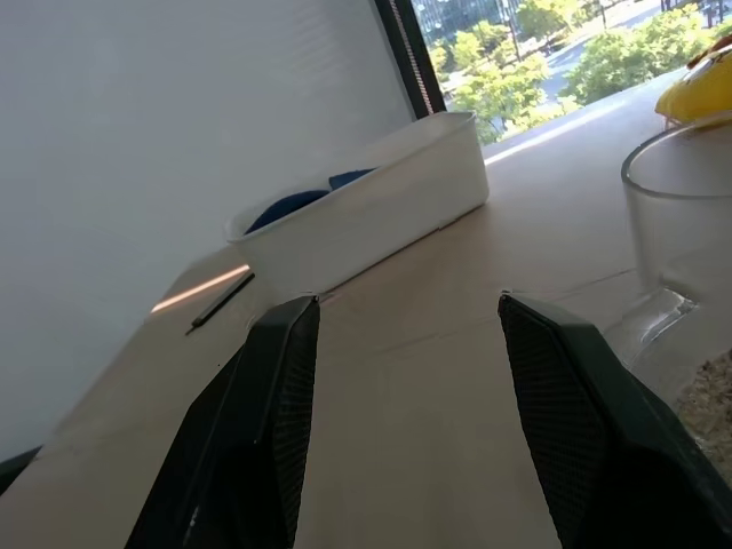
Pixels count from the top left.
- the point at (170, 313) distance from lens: 23 inches.
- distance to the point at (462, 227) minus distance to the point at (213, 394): 14 inches.
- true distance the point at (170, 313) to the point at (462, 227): 15 inches.
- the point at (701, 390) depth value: 7 inches.
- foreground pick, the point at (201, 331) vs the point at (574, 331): The point at (574, 331).
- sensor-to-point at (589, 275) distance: 10 inches.
